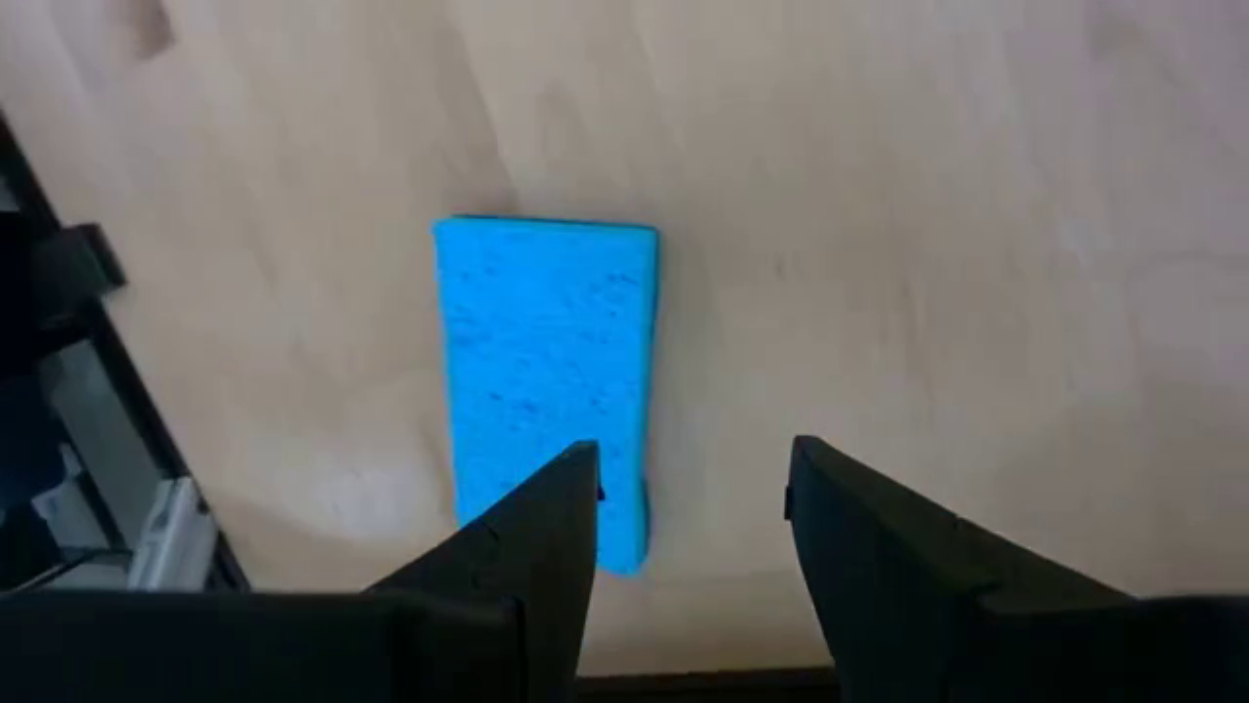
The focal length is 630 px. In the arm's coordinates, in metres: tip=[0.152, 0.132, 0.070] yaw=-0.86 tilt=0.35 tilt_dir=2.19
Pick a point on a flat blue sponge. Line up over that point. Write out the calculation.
Flat blue sponge: at (547, 372)
Going straight down, the gripper lands at: (754, 347)
Error right in the image ≈ -0.053 m
Error up in the image ≈ -0.007 m
Image right, in the arm's axes = (cos(yaw), sin(yaw)) = (cos(-0.86), sin(-0.86)) = (0.652, -0.758)
Image up, in the arm's axes = (-sin(yaw), cos(yaw)) = (0.758, 0.652)
Move = error right · image right + error up · image up = -0.053 · (0.652, -0.758) + (-0.007) · (0.758, 0.652) = (-0.040, 0.036) m
New position = tip + move = (0.152, 0.132) + (-0.040, 0.036) = (0.112, 0.168) m
Distance to move = √((-0.040)² + 0.036²) = 0.054 m
Lined up already (within 0.02 m)? 0.054 ≥ 0.02, so no
